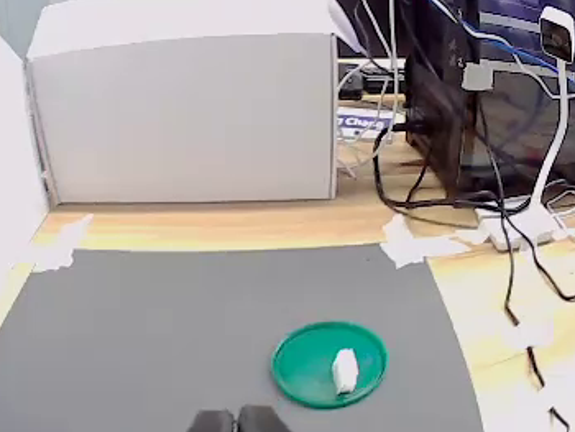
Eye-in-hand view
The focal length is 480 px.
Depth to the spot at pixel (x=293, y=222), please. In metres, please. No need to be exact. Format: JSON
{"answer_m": 0.50}

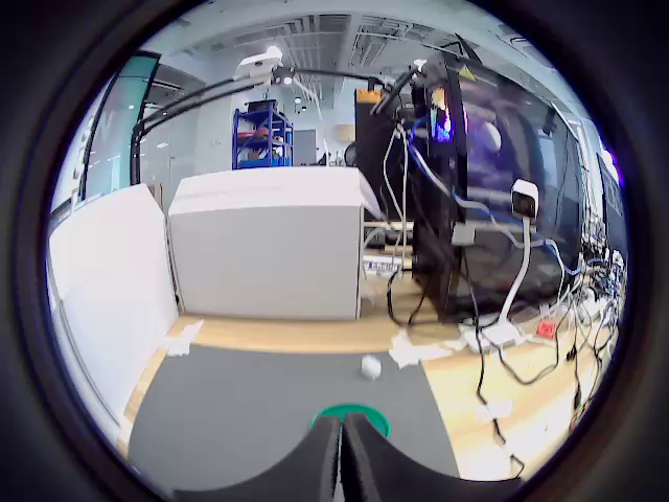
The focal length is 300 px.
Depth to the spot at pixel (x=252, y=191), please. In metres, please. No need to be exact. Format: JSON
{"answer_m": 0.45}

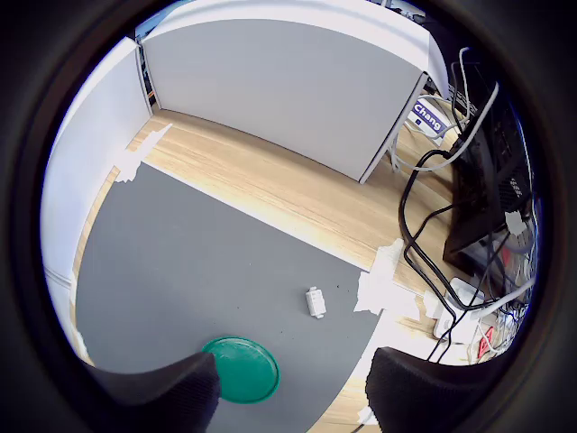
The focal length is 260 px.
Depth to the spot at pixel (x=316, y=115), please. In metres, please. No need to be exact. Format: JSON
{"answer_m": 0.23}

